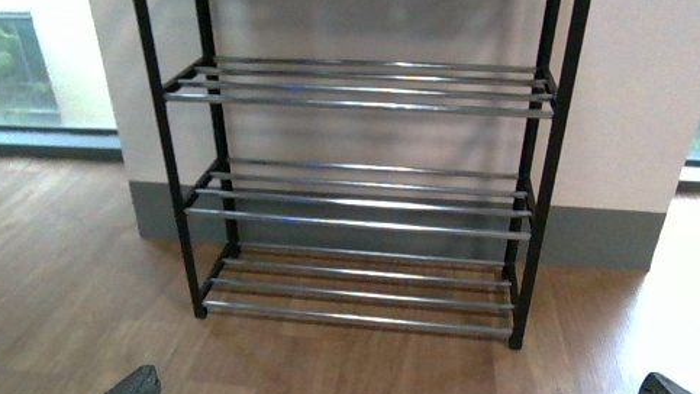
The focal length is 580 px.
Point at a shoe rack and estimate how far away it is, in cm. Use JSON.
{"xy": [286, 275], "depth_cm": 103.0}
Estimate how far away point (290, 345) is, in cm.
87.0
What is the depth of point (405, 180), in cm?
104.4
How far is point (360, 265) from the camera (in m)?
1.065
